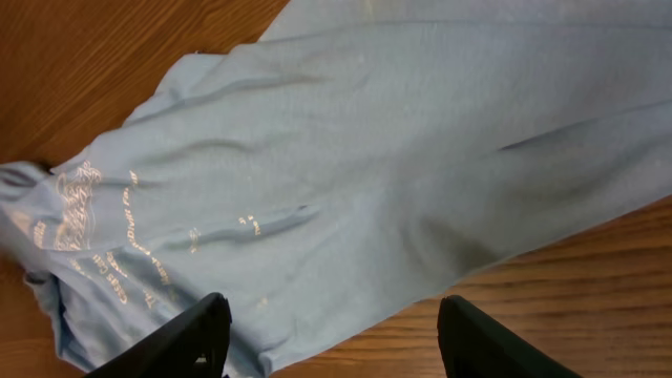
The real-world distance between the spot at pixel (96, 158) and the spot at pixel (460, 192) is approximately 30.1 cm.
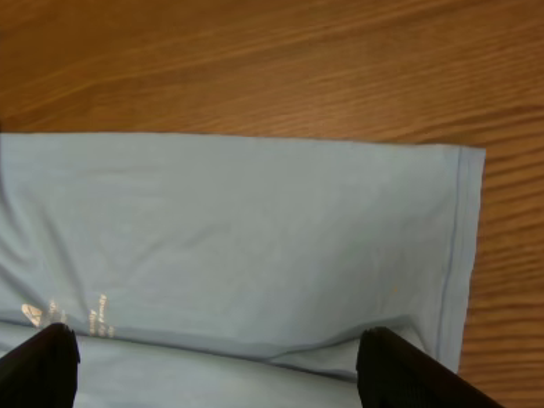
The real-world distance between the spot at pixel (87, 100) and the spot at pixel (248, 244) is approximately 18.4 cm.
